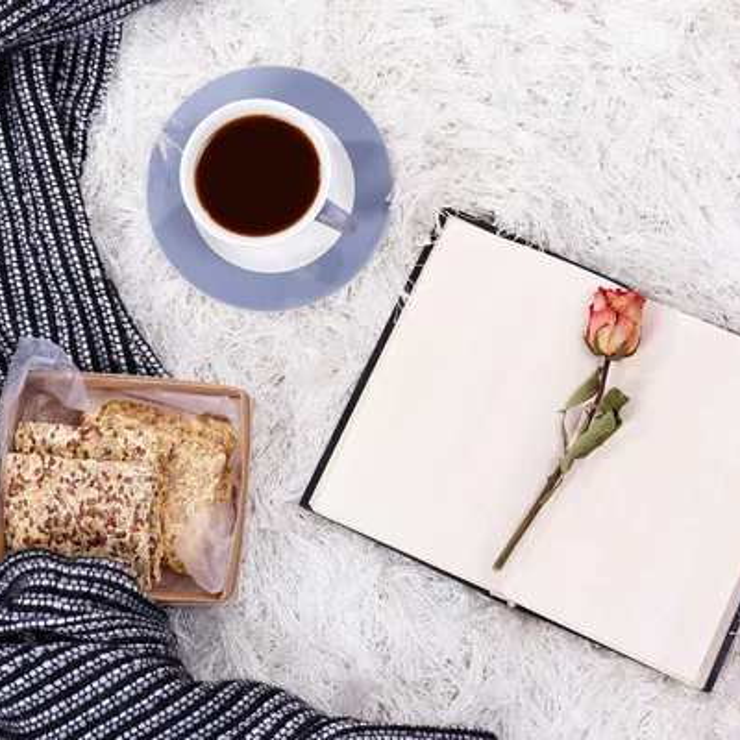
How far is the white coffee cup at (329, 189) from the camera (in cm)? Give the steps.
Opposite edges: (179, 186), (354, 186)
Actual size ≈ 14.0 cm
Size in the image = 354 − 179 = 175 px
Focal length ≈ 980 px
Depth = focal length × actual size ÷ size in the image = 980 × 14.0 ÷ 175 = 78.4 cm
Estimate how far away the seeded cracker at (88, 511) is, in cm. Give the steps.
Opposite edges: (4, 519), (152, 519)
Actual size ≈ 11.9 cm
Size in the image = 152 − 4 = 148 px
Depth = focal length × actual size ÷ size in the image = 980 × 11.9 ÷ 148 = 78.8 cm
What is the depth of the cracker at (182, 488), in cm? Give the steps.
Opposite edges: (93, 411), (182, 566)
Actual size ≈ 14.6 cm
Size in the image = √((182 − 93)² + (566 − 411)²) = 179 px
Depth = focal length × actual size ÷ size in the image = 980 × 14.6 ÷ 179 = 79.9 cm
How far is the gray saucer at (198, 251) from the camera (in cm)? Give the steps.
Opposite edges: (146, 186), (393, 186)
Actual size ≈ 21.1 cm
Size in the image = 393 − 146 = 247 px
Depth = focal length × actual size ÷ size in the image = 980 × 21.1 ÷ 247 = 83.7 cm
